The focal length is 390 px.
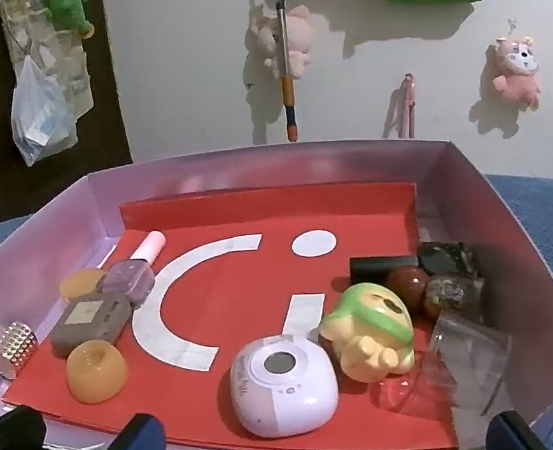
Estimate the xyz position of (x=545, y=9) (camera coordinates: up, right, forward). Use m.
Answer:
(0.796, 0.847, 0.945)

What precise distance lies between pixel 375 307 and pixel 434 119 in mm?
1247

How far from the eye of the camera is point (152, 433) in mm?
95

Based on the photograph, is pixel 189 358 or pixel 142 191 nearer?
pixel 189 358

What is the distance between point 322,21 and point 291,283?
3.819 ft

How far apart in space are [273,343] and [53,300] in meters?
0.20

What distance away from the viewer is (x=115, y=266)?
0.27 metres

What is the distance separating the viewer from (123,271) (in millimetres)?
257

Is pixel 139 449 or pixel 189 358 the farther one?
pixel 189 358

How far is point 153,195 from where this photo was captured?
0.33 m

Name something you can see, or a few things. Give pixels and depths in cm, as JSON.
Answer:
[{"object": "purple nail-polish bottle", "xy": [132, 273], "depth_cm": 25.5}, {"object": "grey square case", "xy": [92, 321], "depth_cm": 21.2}, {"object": "lilac box", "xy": [545, 269], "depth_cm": 12.3}, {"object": "studded silver cylinder", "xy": [9, 349], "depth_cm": 19.5}, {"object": "orange jar", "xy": [95, 371], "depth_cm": 17.4}]

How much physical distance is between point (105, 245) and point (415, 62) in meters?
1.16

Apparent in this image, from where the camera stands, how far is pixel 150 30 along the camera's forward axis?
49.84 inches

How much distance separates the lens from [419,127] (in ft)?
4.14

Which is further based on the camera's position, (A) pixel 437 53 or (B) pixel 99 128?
(B) pixel 99 128

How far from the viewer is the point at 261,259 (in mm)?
280

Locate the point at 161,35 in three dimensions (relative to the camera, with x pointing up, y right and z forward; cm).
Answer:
(70.6, -42.7, 126.9)

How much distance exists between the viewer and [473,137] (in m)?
1.23
